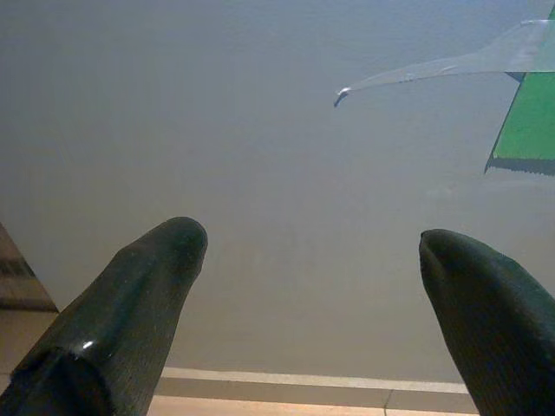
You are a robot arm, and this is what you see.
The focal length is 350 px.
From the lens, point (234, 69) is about 35.5 cm away.
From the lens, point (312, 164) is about 41.7 cm away.
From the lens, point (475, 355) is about 7.4 cm away.
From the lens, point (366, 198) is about 44.0 cm away.
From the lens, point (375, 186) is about 42.9 cm away.
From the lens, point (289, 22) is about 32.4 cm away.
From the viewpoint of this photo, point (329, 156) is 40.9 cm away.
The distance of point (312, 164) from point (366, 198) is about 8.3 cm.
